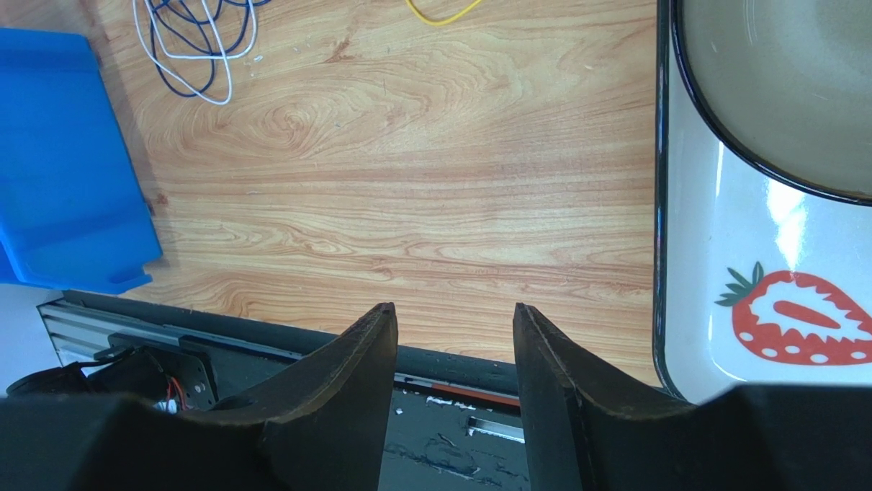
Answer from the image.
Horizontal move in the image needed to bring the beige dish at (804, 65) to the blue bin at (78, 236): left.
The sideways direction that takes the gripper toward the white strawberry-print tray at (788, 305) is right.
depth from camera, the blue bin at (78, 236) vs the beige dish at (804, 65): farther
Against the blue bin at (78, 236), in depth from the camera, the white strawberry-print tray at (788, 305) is closer.
